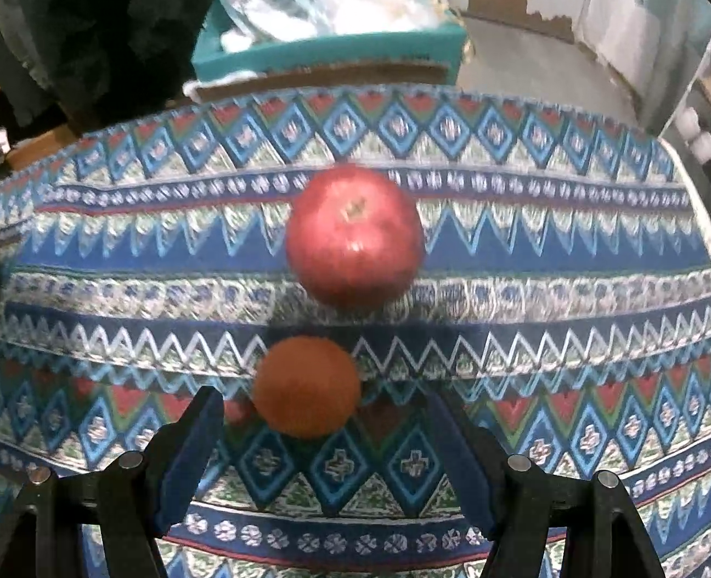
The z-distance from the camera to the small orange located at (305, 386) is 5.0 inches.
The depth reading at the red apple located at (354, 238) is 5.4 inches.
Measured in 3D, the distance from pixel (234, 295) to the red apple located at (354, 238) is 3.4 inches.
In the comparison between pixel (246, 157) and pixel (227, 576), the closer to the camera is pixel (227, 576).
